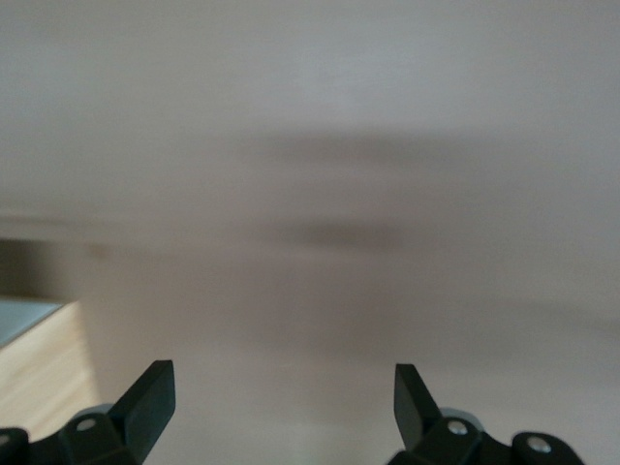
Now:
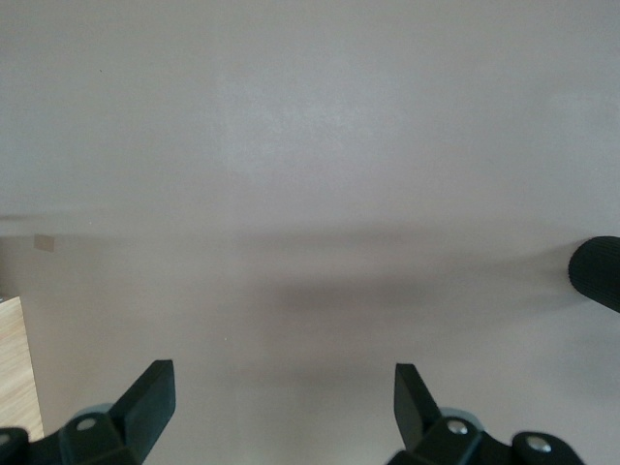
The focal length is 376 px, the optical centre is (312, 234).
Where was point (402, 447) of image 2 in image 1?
on the gripper
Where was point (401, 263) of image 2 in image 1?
[487, 310]
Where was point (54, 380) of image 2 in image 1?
[105, 384]
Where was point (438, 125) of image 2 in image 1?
[564, 158]
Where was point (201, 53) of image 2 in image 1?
[275, 48]
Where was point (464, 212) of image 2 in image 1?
[574, 263]
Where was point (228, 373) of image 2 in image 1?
[281, 398]
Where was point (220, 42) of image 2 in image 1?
[300, 35]
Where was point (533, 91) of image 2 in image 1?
out of view
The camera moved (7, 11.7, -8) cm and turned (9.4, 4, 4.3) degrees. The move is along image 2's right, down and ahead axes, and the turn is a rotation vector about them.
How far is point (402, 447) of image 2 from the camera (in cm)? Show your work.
Same point in image 1: it moves with the camera, so can't triangulate
Depth ≈ 60.1 cm
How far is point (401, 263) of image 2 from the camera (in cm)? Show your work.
Same point in image 1: (487, 310)
Lens distortion: small
With the camera's turn undone = (487, 310) rotated by (-9.4, -4, -4.3) degrees = (470, 361)
Shift in y = 361 − 263 = 98 px
Pixels from centre = 361 − 234 = 127 px
Depth = (focal length × move down − pixels from centre × move ahead) / shift = (376 × 11.7 − 127 × (-8)) / 98 = (4399.2 − (-1016)) / 98 = 5415.2 / 98 = 55.3 cm
